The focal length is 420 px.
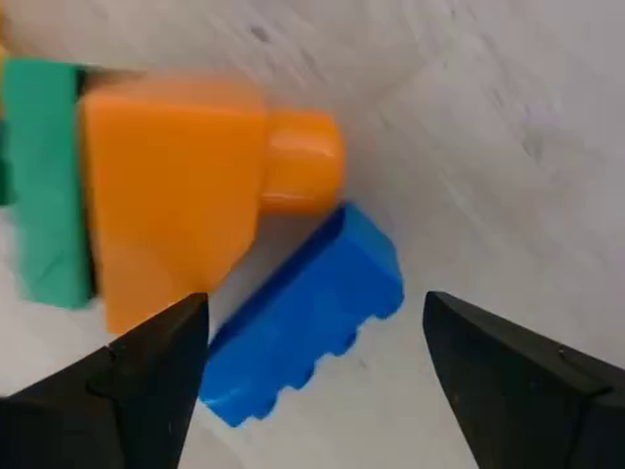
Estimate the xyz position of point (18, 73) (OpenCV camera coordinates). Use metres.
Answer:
(-0.071, -0.039, 0.094)

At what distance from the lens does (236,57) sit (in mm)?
120

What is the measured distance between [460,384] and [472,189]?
6.1cm

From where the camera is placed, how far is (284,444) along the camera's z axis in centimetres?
16.7

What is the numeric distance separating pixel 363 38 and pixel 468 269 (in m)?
0.08

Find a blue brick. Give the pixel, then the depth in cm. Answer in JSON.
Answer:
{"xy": [304, 313], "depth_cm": 11.7}

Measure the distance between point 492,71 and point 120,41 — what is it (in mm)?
106

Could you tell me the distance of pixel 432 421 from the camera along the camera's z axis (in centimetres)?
15.7

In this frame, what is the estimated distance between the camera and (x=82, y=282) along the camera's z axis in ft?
0.39

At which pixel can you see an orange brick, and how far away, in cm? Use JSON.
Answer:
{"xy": [175, 189], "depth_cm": 10.0}

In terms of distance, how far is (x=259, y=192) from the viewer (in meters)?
0.10

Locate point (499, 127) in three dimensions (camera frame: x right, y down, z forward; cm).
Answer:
(5.2, -3.0, 12.2)

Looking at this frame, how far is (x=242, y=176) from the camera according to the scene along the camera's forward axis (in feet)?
0.33

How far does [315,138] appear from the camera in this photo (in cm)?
10.8

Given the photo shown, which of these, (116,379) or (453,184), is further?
(453,184)

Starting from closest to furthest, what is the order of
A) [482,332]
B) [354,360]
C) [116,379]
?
[116,379] → [482,332] → [354,360]

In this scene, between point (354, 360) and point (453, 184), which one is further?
point (354, 360)

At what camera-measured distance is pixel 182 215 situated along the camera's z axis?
0.10 m

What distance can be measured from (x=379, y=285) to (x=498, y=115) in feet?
0.19
